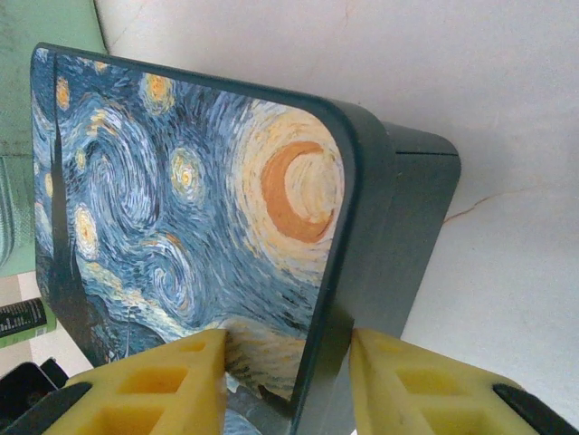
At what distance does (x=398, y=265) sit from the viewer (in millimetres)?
104

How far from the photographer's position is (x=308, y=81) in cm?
15.3

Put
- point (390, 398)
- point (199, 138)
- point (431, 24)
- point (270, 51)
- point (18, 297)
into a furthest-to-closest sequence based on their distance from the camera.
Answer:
point (18, 297) → point (270, 51) → point (431, 24) → point (199, 138) → point (390, 398)

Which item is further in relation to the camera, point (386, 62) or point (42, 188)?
point (42, 188)

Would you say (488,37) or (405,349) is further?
(488,37)

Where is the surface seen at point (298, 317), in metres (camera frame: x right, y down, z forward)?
(0.002, 0.022, 0.078)

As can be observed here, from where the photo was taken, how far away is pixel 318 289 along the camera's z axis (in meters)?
0.073

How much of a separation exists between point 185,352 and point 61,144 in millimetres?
122

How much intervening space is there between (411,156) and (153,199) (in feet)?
0.251

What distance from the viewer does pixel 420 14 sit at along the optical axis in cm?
11.9

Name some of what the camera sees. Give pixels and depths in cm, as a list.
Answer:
- tin box (181, 207): 10.2 cm

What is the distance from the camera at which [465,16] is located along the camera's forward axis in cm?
11.1

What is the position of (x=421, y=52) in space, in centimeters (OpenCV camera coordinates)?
(4.6, -5.7, 12.1)

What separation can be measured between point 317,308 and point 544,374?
87mm

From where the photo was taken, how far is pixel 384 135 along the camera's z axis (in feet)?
0.235

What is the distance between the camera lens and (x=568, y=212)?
10.0 cm

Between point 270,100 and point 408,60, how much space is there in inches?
2.87

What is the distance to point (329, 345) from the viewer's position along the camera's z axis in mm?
81
